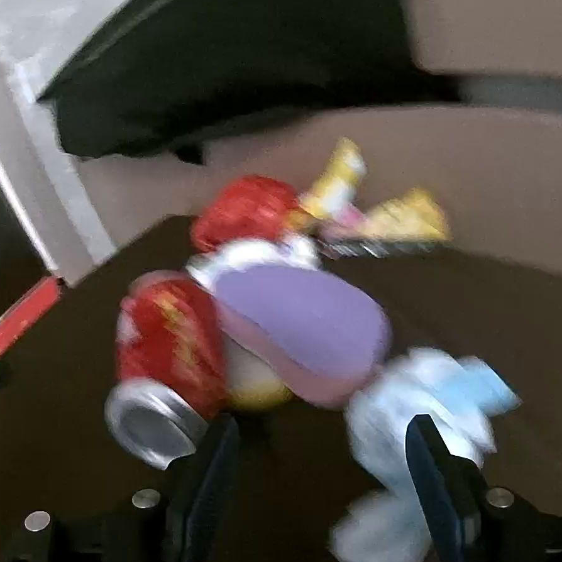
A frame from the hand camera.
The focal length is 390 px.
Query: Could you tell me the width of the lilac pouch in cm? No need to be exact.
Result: about 7 centimetres
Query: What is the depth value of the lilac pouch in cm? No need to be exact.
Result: about 21 centimetres
